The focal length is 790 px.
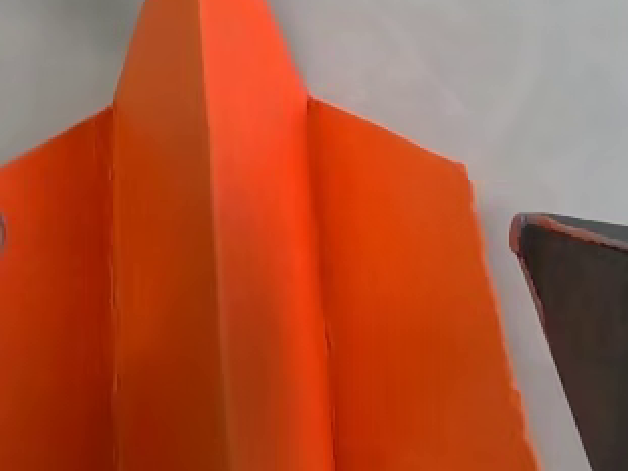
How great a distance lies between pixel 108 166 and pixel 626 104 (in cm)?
10.3

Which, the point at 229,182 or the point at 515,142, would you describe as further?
the point at 515,142

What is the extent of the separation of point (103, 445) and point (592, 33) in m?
0.129

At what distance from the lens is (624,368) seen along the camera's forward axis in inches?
3.39

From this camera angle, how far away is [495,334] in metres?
0.124

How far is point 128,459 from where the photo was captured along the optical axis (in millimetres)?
110

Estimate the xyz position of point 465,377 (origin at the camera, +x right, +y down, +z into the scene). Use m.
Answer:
(0.022, 0.020, 0.123)

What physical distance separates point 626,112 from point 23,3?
4.99 inches

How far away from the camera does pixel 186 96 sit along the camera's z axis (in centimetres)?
11.0

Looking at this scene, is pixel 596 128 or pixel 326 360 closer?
pixel 326 360

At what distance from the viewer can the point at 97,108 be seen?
0.152 meters

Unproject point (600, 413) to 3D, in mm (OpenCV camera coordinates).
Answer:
(30, 19, 92)

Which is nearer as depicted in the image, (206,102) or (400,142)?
(206,102)

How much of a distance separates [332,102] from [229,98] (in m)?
0.047

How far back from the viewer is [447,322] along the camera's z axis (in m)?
0.126

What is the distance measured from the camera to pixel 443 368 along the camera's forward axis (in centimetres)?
12.4

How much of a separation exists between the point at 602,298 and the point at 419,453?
0.041 metres

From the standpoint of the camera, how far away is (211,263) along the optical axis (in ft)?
0.328

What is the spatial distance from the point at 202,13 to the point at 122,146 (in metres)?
0.029

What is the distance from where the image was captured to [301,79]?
0.158 metres

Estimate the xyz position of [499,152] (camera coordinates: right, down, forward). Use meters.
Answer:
(0.035, -0.016, 0.155)
